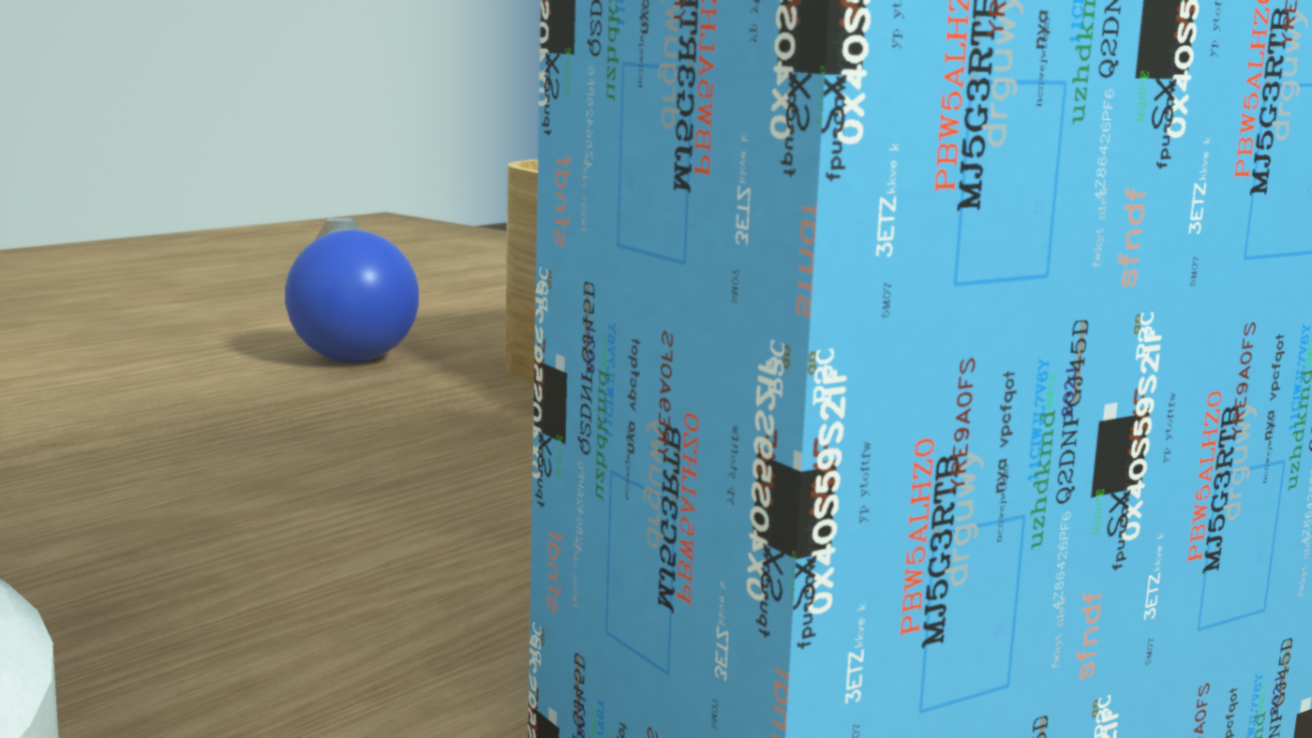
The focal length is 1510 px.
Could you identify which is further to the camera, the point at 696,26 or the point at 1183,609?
the point at 1183,609

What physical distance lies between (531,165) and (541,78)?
28.6 cm

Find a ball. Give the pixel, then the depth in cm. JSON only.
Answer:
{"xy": [351, 296], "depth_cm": 46.8}

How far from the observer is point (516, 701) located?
0.832 feet

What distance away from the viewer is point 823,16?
156 mm

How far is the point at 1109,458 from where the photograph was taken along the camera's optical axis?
195 millimetres

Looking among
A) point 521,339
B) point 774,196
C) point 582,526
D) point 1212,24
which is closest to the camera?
point 774,196

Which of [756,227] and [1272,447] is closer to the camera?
[756,227]

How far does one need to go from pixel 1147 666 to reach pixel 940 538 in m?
0.049

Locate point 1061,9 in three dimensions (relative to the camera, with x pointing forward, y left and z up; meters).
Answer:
(0.174, -0.047, 0.041)

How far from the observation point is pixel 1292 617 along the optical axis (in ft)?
0.746

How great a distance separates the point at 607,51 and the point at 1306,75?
0.307ft

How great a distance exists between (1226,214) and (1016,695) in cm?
6.9

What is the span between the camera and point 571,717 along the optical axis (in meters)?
0.217

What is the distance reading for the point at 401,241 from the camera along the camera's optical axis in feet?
2.467

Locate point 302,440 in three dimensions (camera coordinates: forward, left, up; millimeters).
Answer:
(401, 94, -19)

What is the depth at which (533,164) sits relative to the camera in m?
0.491

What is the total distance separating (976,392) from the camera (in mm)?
179
